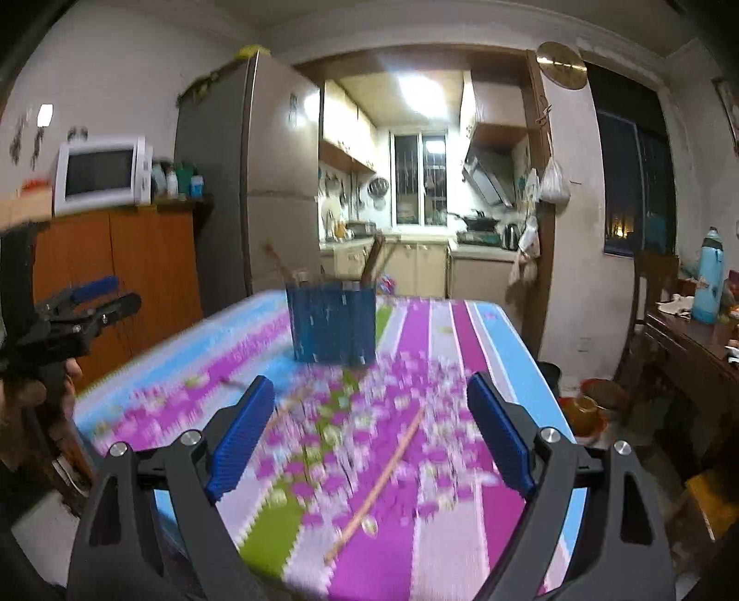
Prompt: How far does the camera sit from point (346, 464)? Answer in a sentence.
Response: The estimated depth of point (346, 464) from the camera is 26 cm.

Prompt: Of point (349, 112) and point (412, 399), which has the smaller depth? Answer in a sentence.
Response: Looking at point (349, 112) and point (412, 399), what sits nearer the lens is point (412, 399).

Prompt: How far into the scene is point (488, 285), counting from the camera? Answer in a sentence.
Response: From where the picture was taken, point (488, 285) is about 171 cm away.

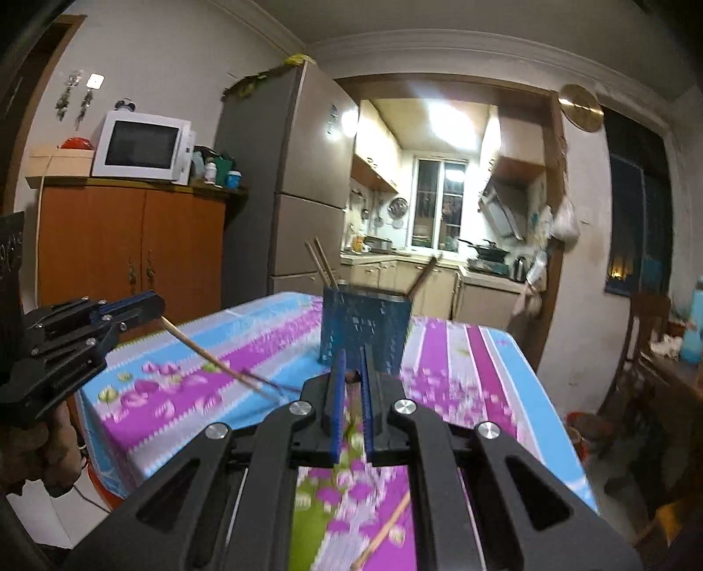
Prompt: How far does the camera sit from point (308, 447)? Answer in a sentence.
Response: The estimated depth of point (308, 447) from the camera is 6 cm.

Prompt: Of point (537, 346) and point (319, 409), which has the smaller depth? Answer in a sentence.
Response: Looking at point (537, 346) and point (319, 409), what sits nearer the lens is point (319, 409).

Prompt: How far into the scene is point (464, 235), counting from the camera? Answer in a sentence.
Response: From where the picture was taken, point (464, 235) is about 345 cm away.

